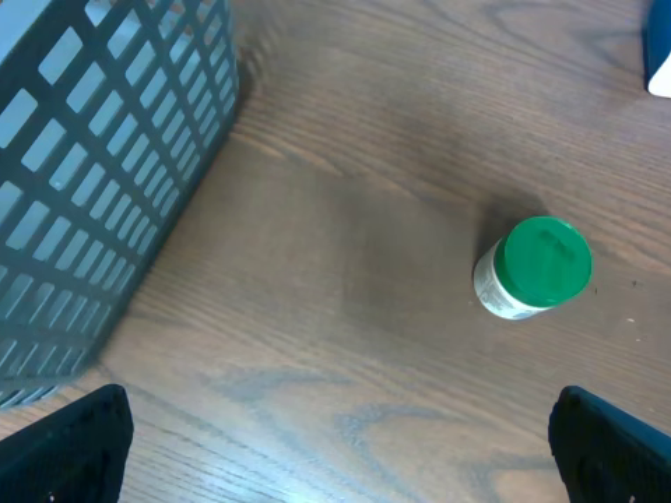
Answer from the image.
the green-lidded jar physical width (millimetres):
62
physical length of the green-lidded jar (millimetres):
98
